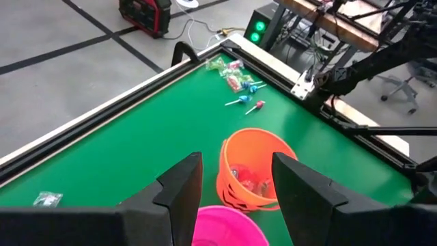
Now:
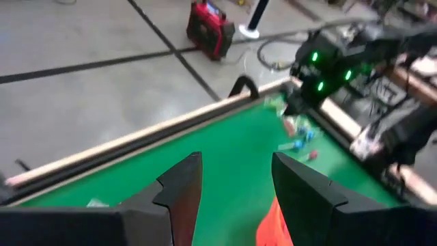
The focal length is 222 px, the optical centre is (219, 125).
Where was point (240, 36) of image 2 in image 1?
[178, 7]
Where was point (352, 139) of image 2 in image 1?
[292, 84]
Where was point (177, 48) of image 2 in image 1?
[114, 31]
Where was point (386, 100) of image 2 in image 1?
[325, 49]
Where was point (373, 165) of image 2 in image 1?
[312, 102]
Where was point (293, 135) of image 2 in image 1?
[238, 91]
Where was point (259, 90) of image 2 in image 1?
[198, 54]
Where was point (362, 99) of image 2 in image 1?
[305, 51]
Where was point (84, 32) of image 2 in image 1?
out of view
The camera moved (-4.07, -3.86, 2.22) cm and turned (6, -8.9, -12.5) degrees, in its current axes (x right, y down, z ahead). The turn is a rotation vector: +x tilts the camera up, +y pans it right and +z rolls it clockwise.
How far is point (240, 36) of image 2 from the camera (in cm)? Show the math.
Match in image 1: (178, 7)
Lens distortion: small
With the camera's turn undone = (178, 7) rotated by (-6, 8.9, 12.5) degrees = (236, 34)
Shift in x = 236 - 240 = -4 px, too small to triangulate
Depth by eye ≈ 295.0 cm
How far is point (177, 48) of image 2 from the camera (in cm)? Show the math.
Match in image 1: (114, 31)
Lens distortion: small
With the camera's turn undone = (114, 31) rotated by (-6, 8.9, 12.5) degrees = (175, 46)
Shift in x = 175 - 177 = -2 px, too small to triangulate
Depth by eye ≈ 231.9 cm
